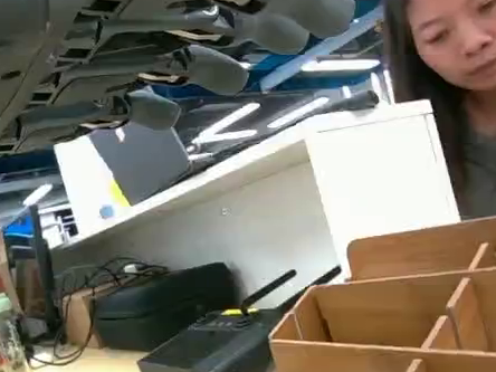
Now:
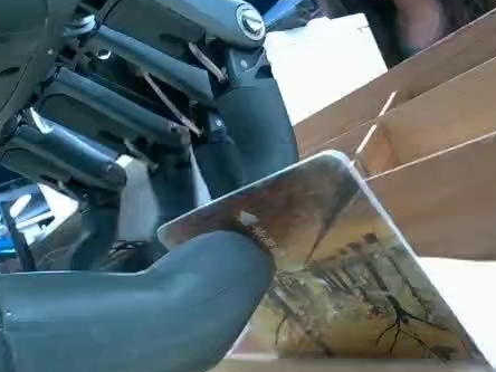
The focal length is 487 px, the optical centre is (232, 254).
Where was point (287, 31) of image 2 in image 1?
[355, 112]
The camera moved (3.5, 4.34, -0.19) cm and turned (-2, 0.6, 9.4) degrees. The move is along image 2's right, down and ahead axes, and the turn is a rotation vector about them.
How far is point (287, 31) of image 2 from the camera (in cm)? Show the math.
Match in image 1: (355, 112)
Lens distortion: small
Without the rotation = (355, 112) rotated by (2, -0.6, -9.4) degrees = (325, 76)
Shift in y = 76 - 31 = 45 px
Pixels from centre = 76 - 254 = -178 px
Depth = (focal length * move down - pixels from centre * move ahead) / shift = (487 * 4.34 - (-178) * (-0.19)) / 45 = (2113.58 - 33.82) / 45 = 2079.76 / 45 = 46.2 cm
